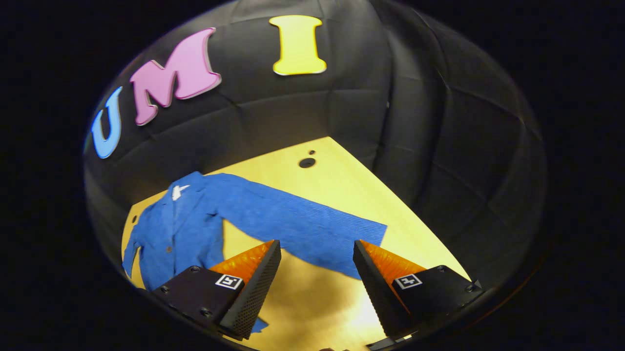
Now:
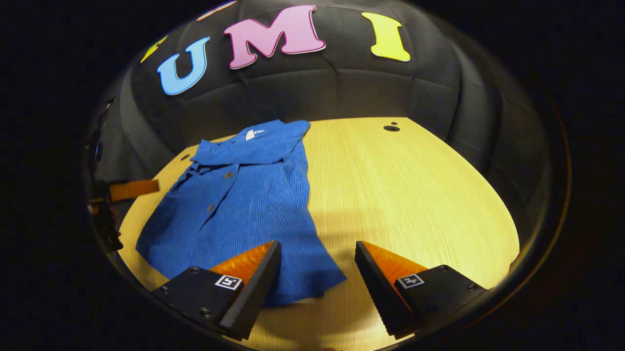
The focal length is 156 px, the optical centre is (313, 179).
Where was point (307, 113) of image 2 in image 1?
[222, 158]
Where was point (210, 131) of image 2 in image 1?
[145, 189]
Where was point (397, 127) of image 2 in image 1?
[314, 159]
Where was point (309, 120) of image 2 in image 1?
[226, 165]
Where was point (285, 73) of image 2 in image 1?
[187, 122]
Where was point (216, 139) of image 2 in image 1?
[152, 196]
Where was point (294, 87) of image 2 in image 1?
[199, 134]
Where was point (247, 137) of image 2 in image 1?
[174, 197]
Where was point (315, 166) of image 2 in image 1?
[226, 239]
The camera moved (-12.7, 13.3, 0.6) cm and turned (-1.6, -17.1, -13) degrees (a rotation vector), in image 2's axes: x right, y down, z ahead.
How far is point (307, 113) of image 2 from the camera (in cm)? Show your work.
Same point in image 1: (222, 158)
Lens distortion: too large to triangulate
Estimated depth ~ 55.9 cm
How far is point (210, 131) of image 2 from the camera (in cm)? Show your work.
Same point in image 1: (145, 189)
Lens distortion: too large to triangulate
Estimated depth ~ 59.0 cm
